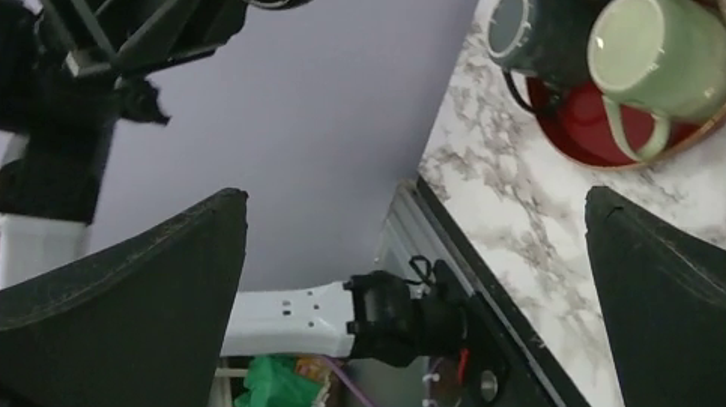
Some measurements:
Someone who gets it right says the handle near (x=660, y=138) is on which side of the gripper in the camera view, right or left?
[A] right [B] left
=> [A] right
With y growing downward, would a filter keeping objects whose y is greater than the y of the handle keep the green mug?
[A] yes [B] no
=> [B] no
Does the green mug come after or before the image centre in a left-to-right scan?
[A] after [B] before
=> [A] after
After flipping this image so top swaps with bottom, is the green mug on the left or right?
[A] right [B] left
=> [A] right
